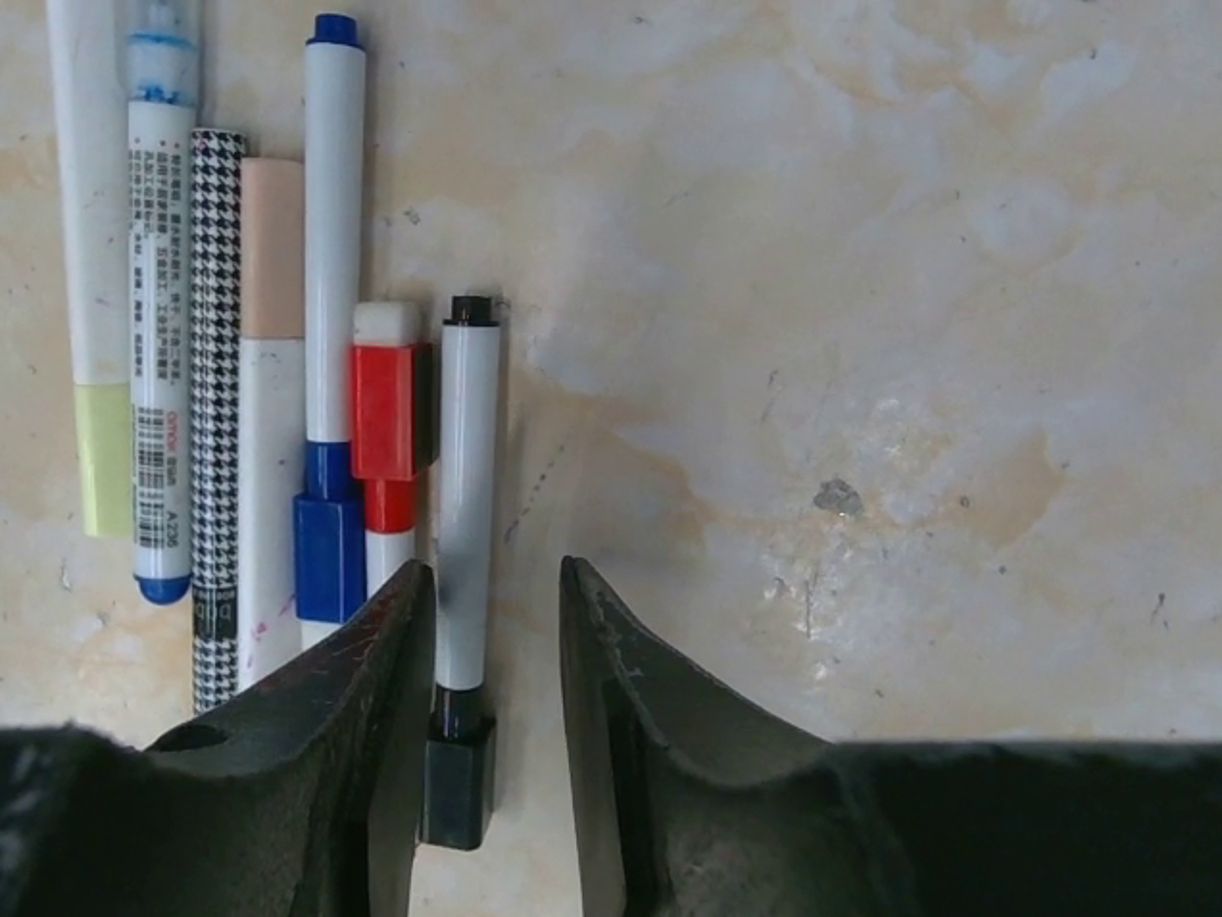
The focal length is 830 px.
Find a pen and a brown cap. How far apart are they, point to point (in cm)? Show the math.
Pen: at (164, 75), depth ≈ 14.1 cm
Brown cap: at (271, 177), depth ≈ 14.2 cm
Offset in the image plane ≈ 2.5 cm
Depth offset = 14.2 - 14.1 = 0.1 cm
Straight-line distance = √(offset in the image plane² + depth offset²) = √(2.5² + 0.1²) = 2.5 cm
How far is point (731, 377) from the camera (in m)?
0.143
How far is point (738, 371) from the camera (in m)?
0.143
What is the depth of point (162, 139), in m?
0.142
